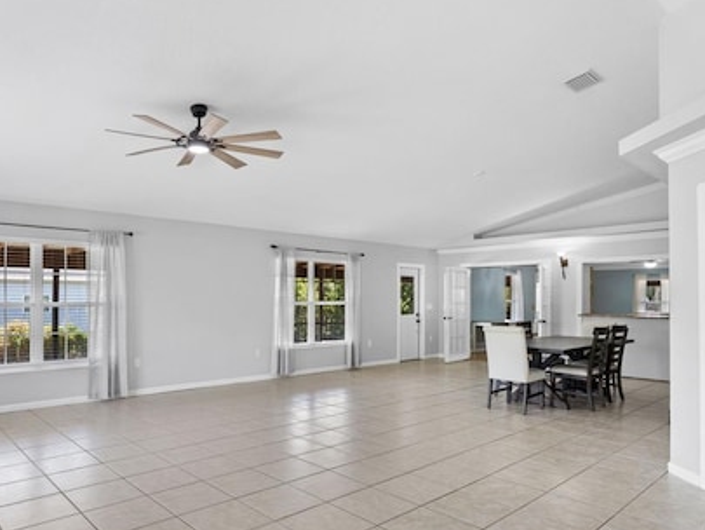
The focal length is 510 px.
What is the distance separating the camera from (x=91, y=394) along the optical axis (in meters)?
5.86

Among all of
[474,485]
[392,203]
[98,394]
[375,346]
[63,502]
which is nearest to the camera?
[63,502]

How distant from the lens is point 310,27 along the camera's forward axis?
11.4 ft

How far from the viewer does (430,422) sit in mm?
5285

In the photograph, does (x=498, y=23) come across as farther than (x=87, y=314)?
No

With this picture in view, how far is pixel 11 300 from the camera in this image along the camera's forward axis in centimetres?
539

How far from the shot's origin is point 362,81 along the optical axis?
4.29 metres

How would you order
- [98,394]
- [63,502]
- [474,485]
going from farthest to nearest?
1. [98,394]
2. [474,485]
3. [63,502]

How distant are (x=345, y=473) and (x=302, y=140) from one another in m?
3.27

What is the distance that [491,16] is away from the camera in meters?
3.76

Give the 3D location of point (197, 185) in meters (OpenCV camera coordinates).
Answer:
(-1.88, -0.94, 5.99)

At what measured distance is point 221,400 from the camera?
6202 mm

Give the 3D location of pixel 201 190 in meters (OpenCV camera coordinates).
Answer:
(-1.89, -0.90, 6.15)

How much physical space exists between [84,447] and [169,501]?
62.3 inches

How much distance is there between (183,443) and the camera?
4289 mm

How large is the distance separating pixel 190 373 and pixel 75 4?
5.12 metres

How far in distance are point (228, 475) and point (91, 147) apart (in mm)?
3259

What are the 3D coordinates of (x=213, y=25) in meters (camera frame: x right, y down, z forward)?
(-0.90, -1.51, 3.27)

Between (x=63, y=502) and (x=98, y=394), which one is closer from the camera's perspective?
(x=63, y=502)

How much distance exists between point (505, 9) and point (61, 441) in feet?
16.2

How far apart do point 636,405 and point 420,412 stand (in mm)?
2648

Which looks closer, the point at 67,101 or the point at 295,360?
the point at 67,101

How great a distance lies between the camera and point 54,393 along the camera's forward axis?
563 centimetres
